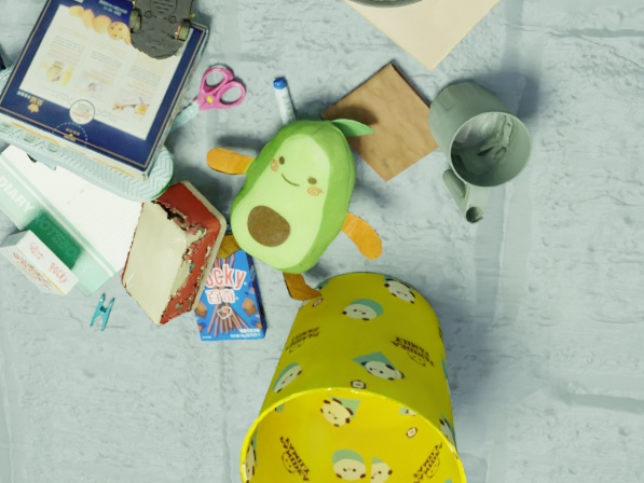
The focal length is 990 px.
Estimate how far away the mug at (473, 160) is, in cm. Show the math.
Edge pixels: (436, 93), (516, 176)
True size ≈ 12.1 cm
Size in pixels = √((516 - 436)² + (176 - 93)²) = 115 px
Depth = focal length · true size / size in pixels = 990 · 12.1 / 115 = 104.2 cm
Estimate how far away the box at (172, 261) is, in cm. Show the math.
Edge pixels: (194, 188), (146, 314)
True size ≈ 16.0 cm
Size in pixels = √((194 - 146)² + (314 - 188)²) = 135 px
Depth = focal length · true size / size in pixels = 990 · 16.0 / 135 = 117.3 cm
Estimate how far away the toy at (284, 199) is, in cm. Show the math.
Edge pixels: (295, 120), (295, 299)
True size ≈ 20.1 cm
Size in pixels = 299 - 120 = 179 px
Depth = focal length · true size / size in pixels = 990 · 20.1 / 179 = 111.2 cm
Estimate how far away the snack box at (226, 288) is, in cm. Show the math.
Edge pixels: (234, 247), (234, 340)
True size ≈ 11.7 cm
Size in pixels = 340 - 247 = 93 px
Depth = focal length · true size / size in pixels = 990 · 11.7 / 93 = 124.5 cm
